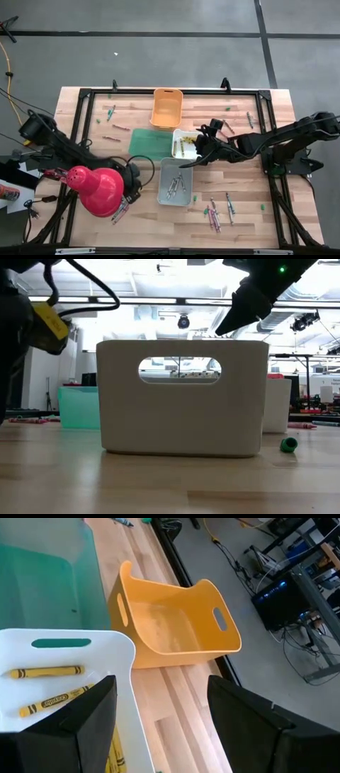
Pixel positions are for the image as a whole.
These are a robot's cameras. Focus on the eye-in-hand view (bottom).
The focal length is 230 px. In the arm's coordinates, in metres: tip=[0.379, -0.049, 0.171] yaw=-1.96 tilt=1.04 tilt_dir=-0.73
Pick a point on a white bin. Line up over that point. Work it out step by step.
White bin: pixel (119, 649)
Spot straight below the gripper: (70, 745)
Gap right in the picture ≈ 0.022 m
Gap up in the picture ≈ 0.091 m
Picture right, in the arm's axes = (cos(yaw), sin(yaw)) = (cos(-1.96), sin(-1.96)) = (-0.379, -0.925)
Picture up, in the arm's axes = (-sin(yaw), cos(yaw)) = (0.925, -0.379)
Move = gap right × picture right + gap up × picture up = 0.022 × (-0.379, -0.925) + 0.091 × (0.925, -0.379) = (0.076, -0.055) m
Target = tip + move = (0.379, -0.049) + (0.076, -0.055) = (0.455, -0.104) m
Distance to move = √(0.076² + (-0.055)²) = 0.094 m
Lined up already (within 0.02 m)? 0.094 ≥ 0.02, so no
